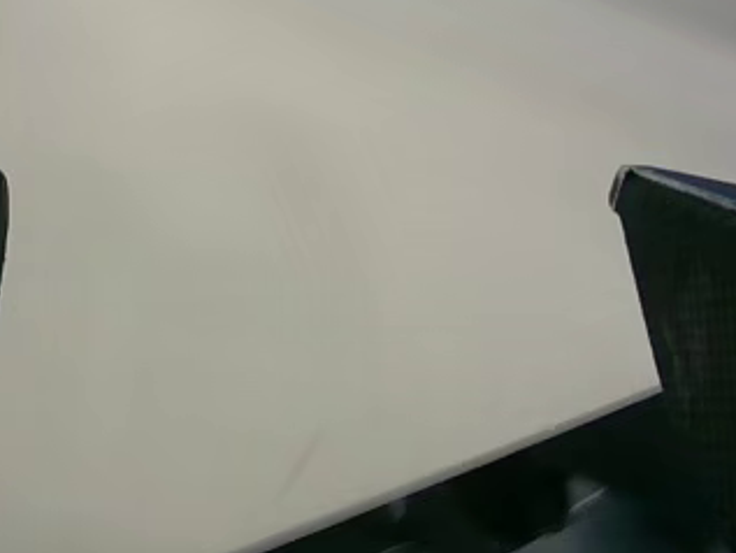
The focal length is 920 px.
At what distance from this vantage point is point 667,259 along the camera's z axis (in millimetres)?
91

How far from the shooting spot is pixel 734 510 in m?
0.080

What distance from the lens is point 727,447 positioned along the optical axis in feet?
0.266

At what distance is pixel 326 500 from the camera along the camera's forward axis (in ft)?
0.596

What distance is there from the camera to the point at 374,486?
18.8 centimetres

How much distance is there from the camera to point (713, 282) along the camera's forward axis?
3.27 inches

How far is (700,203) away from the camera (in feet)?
0.276

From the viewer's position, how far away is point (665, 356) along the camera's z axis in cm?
9.3

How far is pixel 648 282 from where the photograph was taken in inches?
3.75
